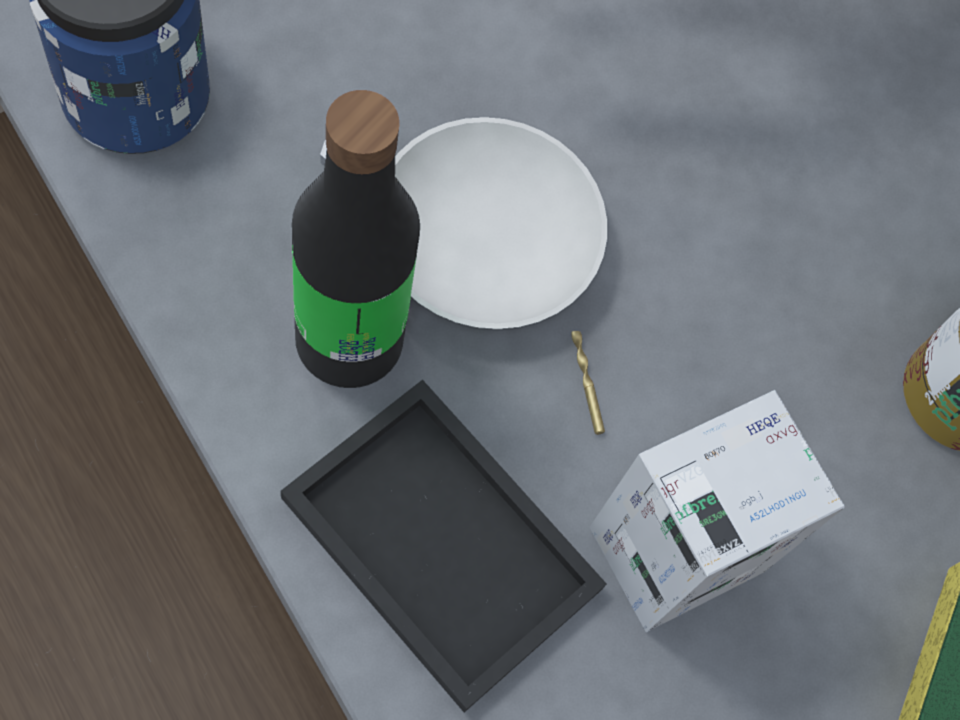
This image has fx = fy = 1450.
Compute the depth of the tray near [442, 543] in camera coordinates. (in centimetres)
The tray near [442, 543] is at a depth of 76.4 centimeters.
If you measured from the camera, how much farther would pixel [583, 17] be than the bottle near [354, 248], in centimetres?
From the viewpoint, pixel [583, 17] is farther than the bottle near [354, 248] by approximately 25.0 centimeters.
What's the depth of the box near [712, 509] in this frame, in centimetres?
In this image, the depth of the box near [712, 509] is roughly 65.3 centimeters.
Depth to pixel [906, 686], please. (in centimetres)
The distance from the camera to pixel [906, 686] is 76.5 centimeters.
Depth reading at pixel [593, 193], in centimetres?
Pixel [593, 193] lies at roughly 81.9 centimeters from the camera.
